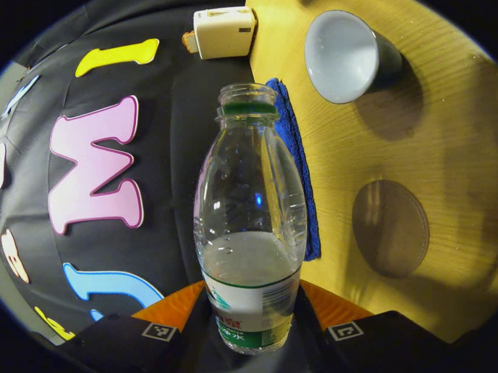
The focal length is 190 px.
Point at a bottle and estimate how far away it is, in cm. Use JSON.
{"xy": [248, 205], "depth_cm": 8.1}
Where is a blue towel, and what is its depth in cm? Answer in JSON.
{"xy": [286, 126], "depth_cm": 26.6}
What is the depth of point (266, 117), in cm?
8.4
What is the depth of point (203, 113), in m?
0.418
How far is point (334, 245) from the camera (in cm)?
20.3
